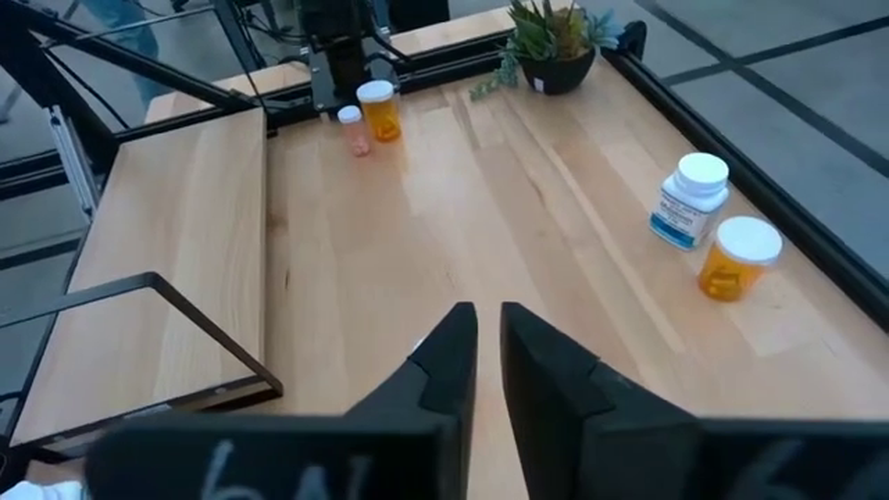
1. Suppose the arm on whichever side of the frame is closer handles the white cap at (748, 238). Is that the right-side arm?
Yes
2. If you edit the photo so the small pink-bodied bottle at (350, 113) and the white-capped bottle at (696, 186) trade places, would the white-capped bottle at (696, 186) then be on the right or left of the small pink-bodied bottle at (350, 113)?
Left
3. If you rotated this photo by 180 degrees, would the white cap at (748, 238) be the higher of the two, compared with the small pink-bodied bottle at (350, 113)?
Yes
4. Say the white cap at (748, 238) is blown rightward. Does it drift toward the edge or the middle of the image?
The edge
